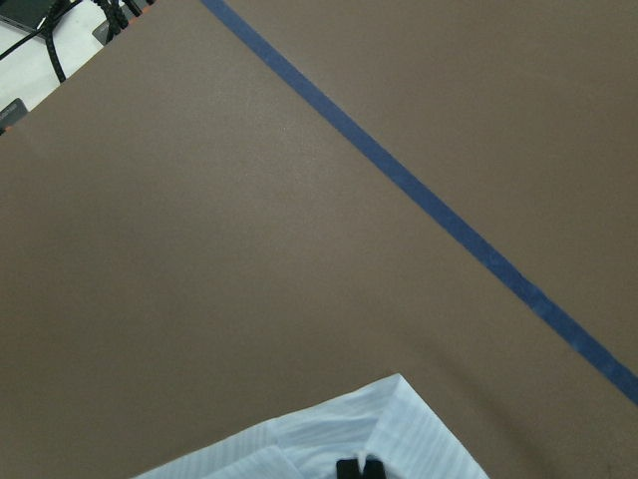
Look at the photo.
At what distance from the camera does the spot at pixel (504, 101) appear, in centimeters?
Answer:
25.0 centimeters
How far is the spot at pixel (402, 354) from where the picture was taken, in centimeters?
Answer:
22.2 centimeters
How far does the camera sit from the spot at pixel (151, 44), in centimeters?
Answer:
28.5 centimeters
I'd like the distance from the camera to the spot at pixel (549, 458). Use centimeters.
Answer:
20.4 centimeters
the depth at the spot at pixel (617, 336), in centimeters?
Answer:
21.4 centimeters
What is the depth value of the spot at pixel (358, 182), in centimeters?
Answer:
24.7 centimeters
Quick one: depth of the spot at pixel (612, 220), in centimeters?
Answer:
22.7 centimeters
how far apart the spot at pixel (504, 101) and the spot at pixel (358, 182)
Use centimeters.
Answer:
9.1 centimeters
